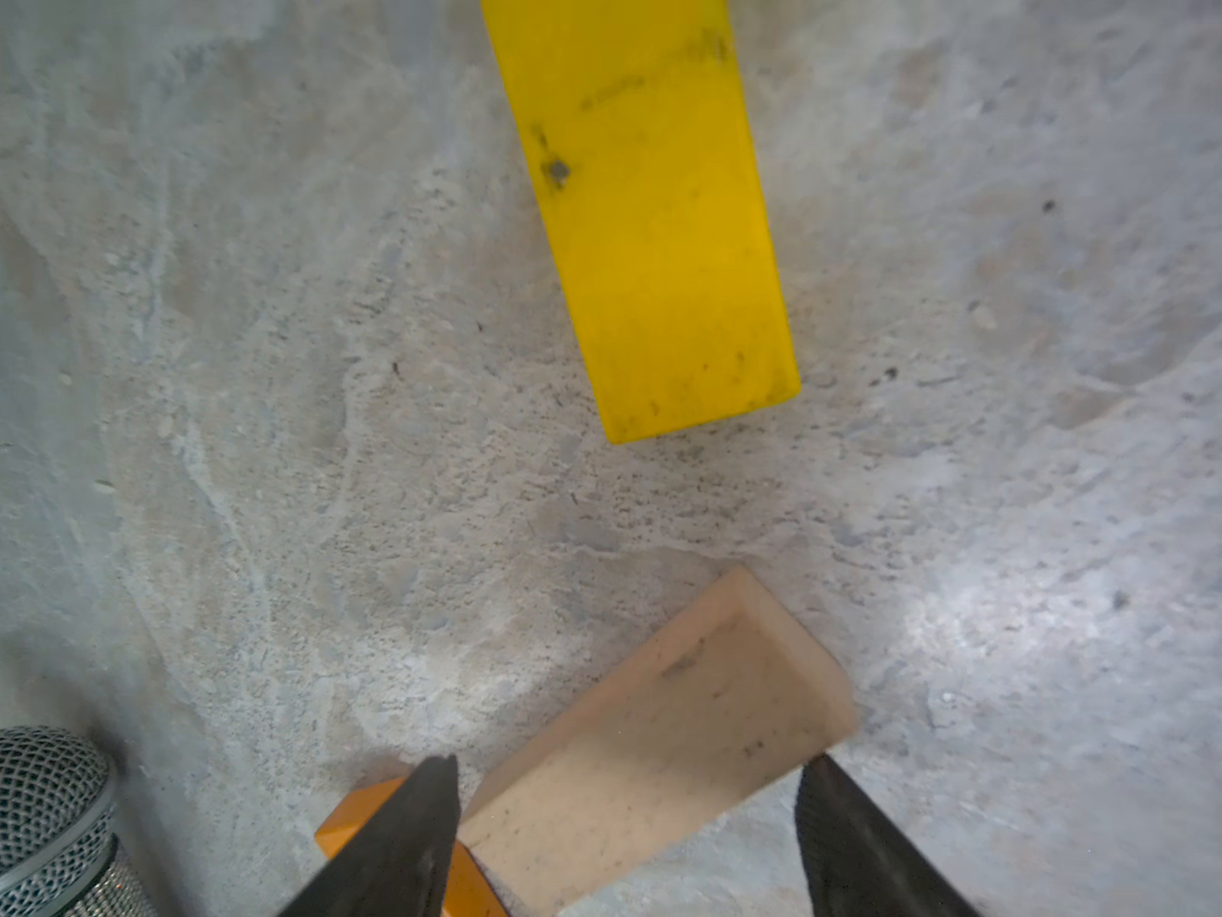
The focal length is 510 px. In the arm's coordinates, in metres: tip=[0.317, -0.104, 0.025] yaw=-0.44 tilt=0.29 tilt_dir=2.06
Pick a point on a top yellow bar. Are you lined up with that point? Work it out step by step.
Top yellow bar: at (621, 78)
Where the gripper would land: (628, 771)
Error right in the picture ≈ 0.001 m
Error up in the picture ≈ 0.102 m
Picture right, in the arm's axes = (cos(yaw), sin(yaw)) = (cos(-0.44), sin(-0.44)) = (0.905, -0.426)
Picture up, in the arm's axes = (-sin(yaw), cos(yaw)) = (0.426, 0.905)
Move = error right * picture right + error up * picture up = 0.001 * (0.905, -0.426) + 0.102 * (0.426, 0.905) = (0.044, 0.092) m
Target = tip + move = (0.317, -0.104) + (0.044, 0.092) = (0.361, -0.012) m
Length of the move = sqrt(0.044^2 + 0.092^2) = 0.102 m
Lined up (within 0.02 m)? 0.102 >= 0.02, so no
